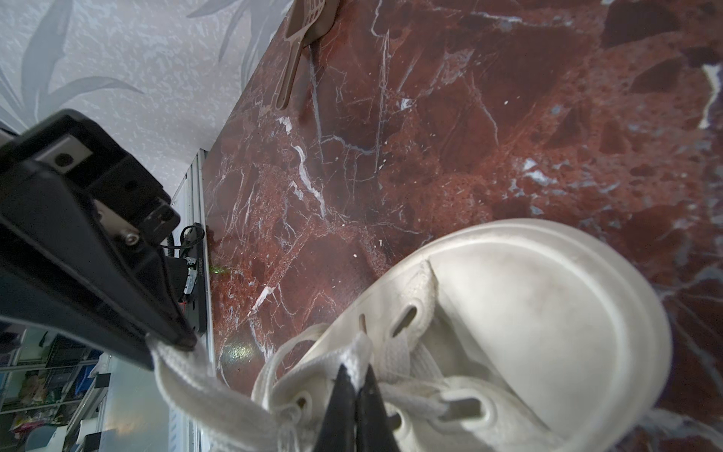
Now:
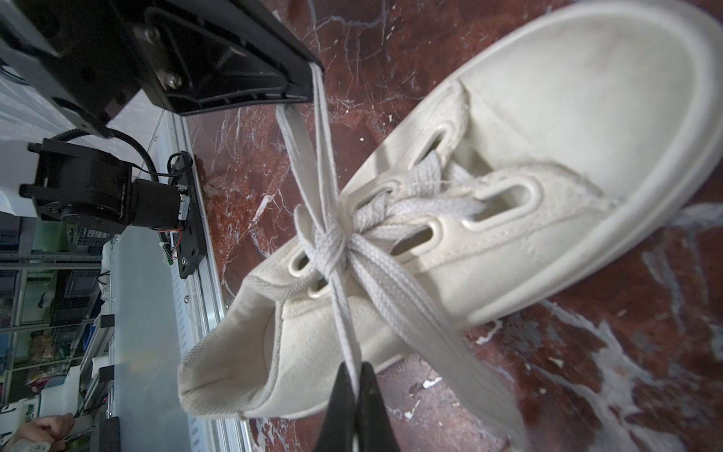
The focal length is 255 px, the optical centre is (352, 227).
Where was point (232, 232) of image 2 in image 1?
[233, 316]
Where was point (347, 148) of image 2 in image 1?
[342, 261]
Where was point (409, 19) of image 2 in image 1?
[398, 156]
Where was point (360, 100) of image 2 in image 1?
[355, 218]
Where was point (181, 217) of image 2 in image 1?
[186, 291]
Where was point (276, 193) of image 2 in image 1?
[275, 287]
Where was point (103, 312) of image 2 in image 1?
[100, 367]
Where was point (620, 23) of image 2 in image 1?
[550, 274]
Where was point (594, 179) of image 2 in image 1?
[540, 414]
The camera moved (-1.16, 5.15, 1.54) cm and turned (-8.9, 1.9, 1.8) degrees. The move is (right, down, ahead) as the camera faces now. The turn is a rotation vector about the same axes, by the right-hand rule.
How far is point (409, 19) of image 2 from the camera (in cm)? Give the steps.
Same point in image 1: (398, 156)
Lens distortion: small, but non-square pixels can throw off triangulation
Estimated depth ≈ 17.8 cm
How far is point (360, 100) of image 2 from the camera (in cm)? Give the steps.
Same point in image 1: (355, 218)
Lens distortion: small, but non-square pixels can throw off triangulation
Estimated depth ≈ 19.8 cm
